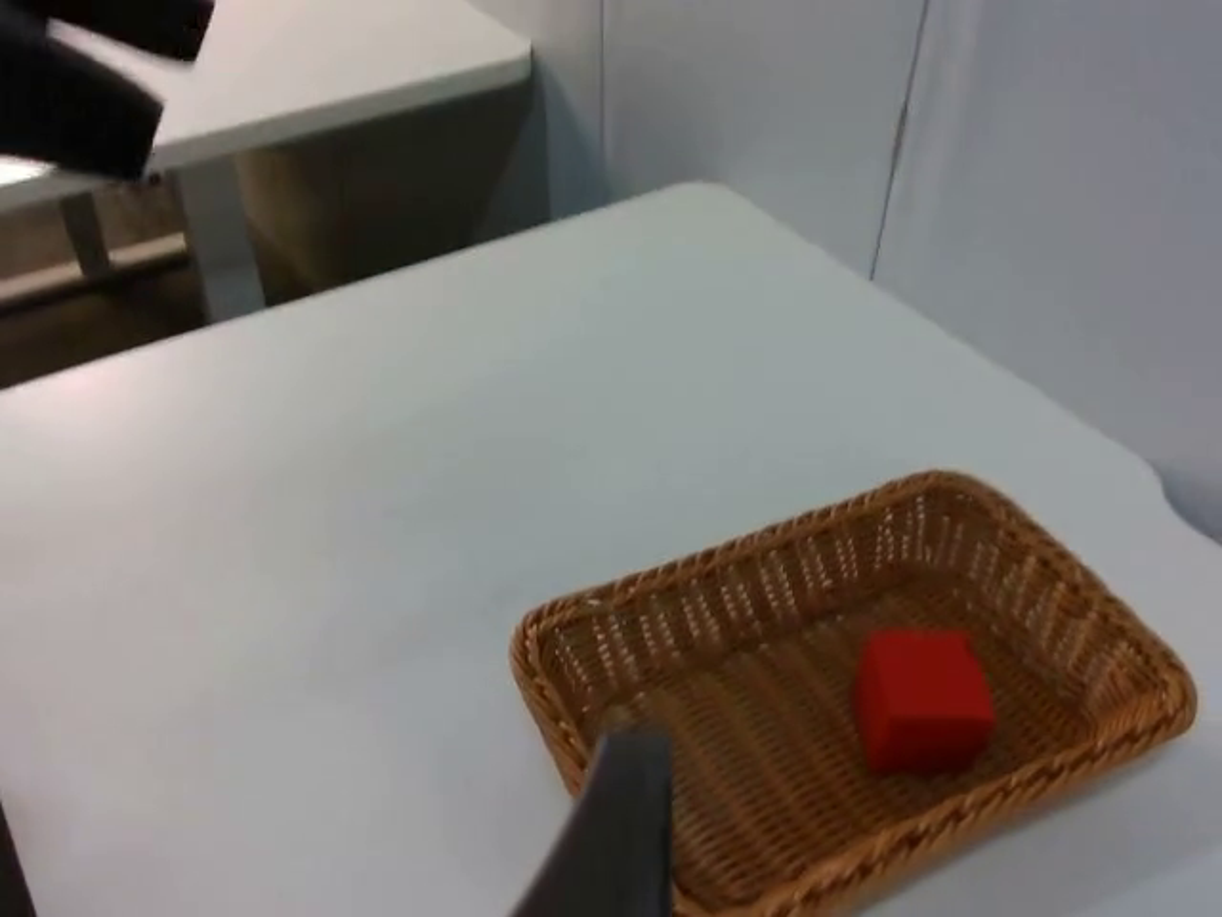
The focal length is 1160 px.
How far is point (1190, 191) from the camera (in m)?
0.678
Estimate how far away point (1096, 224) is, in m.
0.740
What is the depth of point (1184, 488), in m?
0.762
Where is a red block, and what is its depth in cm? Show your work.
Position in the image: (927, 721)
Opposite edges: (925, 631), (925, 772)
Apparent span = 772 - 631 = 141 px
Physical span ≈ 6.8 cm
Depth = focal length × physical span / apparent span = 1160 × 6.8 / 141 = 55.9 cm
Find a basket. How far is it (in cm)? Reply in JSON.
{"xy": [722, 648], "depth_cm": 62.5}
